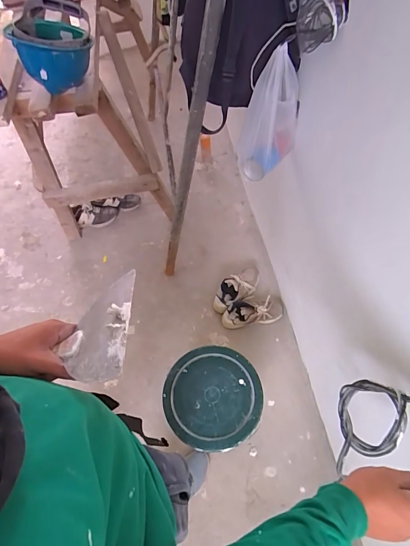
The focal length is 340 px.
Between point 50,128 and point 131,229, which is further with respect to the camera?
point 50,128

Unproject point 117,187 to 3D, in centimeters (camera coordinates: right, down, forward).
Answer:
(-38.6, -37.4, 149.4)

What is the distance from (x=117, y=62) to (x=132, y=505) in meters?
1.455

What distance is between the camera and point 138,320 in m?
1.561

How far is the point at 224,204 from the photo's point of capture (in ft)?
6.342

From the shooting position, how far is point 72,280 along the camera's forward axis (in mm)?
1697

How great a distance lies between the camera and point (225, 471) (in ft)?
3.925

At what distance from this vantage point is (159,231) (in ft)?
5.864

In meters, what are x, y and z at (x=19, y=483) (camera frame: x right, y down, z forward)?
(-0.128, 0.145, 0.229)

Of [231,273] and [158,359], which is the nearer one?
[158,359]

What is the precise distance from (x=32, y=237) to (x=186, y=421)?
1.365 m

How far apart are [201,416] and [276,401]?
16.47 inches

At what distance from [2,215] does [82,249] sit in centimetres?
63.5

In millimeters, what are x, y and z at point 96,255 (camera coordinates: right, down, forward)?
(-560, -89, 1748)

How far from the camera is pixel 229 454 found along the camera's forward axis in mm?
1227

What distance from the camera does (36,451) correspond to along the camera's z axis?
0.884ft

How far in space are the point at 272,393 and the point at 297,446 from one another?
201mm

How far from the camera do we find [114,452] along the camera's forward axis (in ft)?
1.145

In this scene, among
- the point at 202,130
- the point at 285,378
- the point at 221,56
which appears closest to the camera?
the point at 221,56

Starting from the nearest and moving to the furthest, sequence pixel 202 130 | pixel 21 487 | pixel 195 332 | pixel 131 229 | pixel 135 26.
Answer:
1. pixel 21 487
2. pixel 202 130
3. pixel 195 332
4. pixel 131 229
5. pixel 135 26

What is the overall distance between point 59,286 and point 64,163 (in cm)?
92.9

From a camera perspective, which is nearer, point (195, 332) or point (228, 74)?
point (228, 74)

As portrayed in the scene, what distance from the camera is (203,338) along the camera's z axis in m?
1.478
